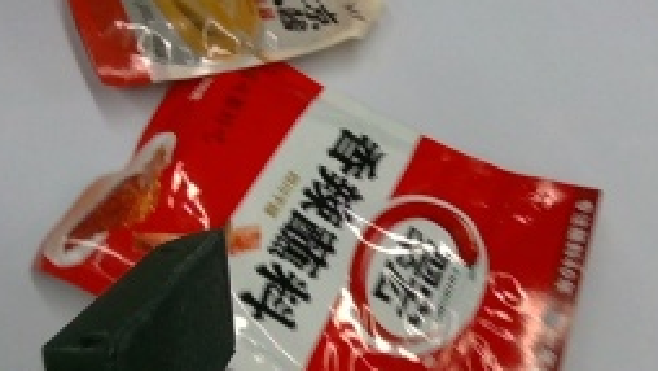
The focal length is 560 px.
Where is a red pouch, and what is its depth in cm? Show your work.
Pixel: (408, 247)
Edges: (124, 169), (564, 347)
Apparent size = √((564 - 124)² + (347 - 169)²) = 475 px
True size ≈ 21.1 cm
Depth = focal length × true size / apparent size = 560 × 21.1 / 475 = 24.9 cm
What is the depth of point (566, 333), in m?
0.253
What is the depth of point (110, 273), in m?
0.223
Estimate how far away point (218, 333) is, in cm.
9.0
